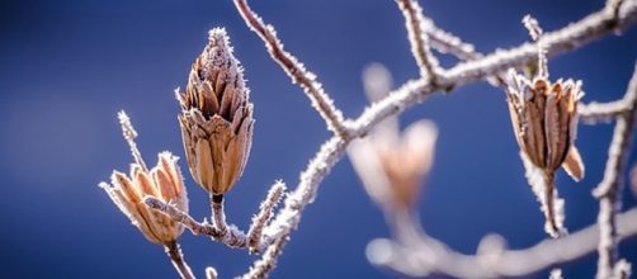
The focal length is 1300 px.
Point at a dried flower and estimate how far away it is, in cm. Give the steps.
Position in the image: (545, 129)
Edges: (529, 15), (557, 236)
Span in pixels = √((557 − 529)² + (236 − 15)²) = 223 px
Actual span ≈ 7.8 cm
Depth = focal length × actual span ÷ span in pixels = 1300 × 7.8 ÷ 223 = 45.5 cm
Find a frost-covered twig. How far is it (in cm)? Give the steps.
Position in the image: (203, 227)
Edges: (144, 201), (263, 250)
Span in pixels = √((263 − 144)² + (250 − 201)²) = 129 px
Actual span ≈ 4.2 cm
Depth = focal length × actual span ÷ span in pixels = 1300 × 4.2 ÷ 129 = 42.3 cm
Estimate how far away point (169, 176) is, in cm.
45.7
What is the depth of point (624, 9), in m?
0.477
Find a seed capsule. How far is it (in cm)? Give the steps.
Position in the image: (216, 117)
Edges: (216, 28), (216, 194)
Span in pixels = 194 − 28 = 166 px
Actual span ≈ 5.3 cm
Depth = focal length × actual span ÷ span in pixels = 1300 × 5.3 ÷ 166 = 41.5 cm
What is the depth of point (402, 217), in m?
0.524
